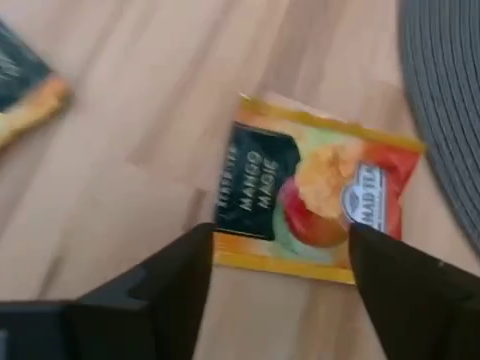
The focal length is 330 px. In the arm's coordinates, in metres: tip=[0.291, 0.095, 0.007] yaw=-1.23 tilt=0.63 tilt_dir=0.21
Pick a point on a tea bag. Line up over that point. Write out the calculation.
Tea bag: pixel (316, 190)
Where the gripper would land: (276, 243)
Error right in the picture ≈ 0.017 m
Error up in the picture ≈ 0.021 m
Picture right, in the arm's axes = (cos(yaw), sin(yaw)) = (cos(-1.23), sin(-1.23)) = (0.334, -0.942)
Picture up, in the arm's axes = (-sin(yaw), cos(yaw)) = (0.942, 0.334)
Move = error right · picture right + error up · picture up = 0.017 · (0.334, -0.942) + 0.021 · (0.942, 0.334) = (0.025, -0.009) m
New position = tip + move = (0.291, 0.095) + (0.025, -0.009) = (0.316, 0.086) m
Distance to move = √(0.025² + (-0.009)²) = 0.027 m
Lined up to begin with (within 0.02 m)? 0.027 ≥ 0.02, so no
